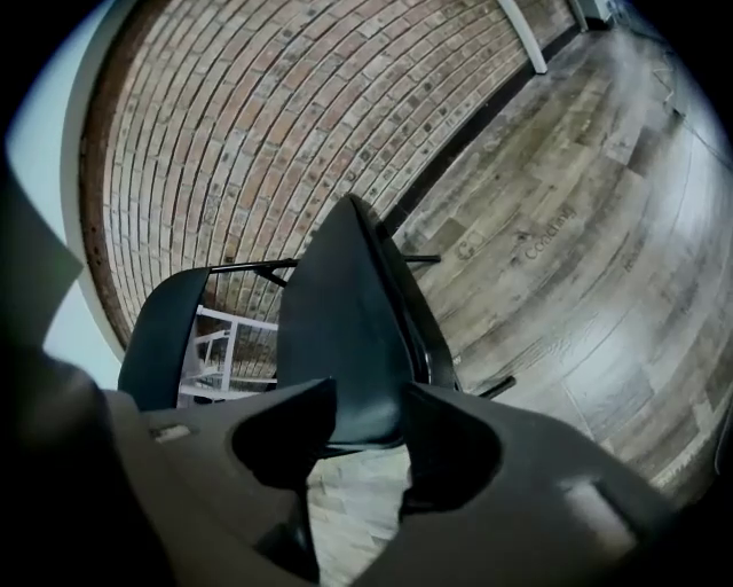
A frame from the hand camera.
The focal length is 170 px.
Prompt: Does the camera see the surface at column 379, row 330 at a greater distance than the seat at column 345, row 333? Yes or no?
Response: No.

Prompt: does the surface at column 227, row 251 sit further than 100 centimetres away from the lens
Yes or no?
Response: No.

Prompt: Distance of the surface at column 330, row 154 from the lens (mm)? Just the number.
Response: 489

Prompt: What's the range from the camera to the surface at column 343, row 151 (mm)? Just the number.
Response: 496

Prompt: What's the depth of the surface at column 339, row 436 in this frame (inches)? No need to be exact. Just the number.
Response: 5

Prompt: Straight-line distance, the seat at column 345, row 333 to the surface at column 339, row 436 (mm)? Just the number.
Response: 103

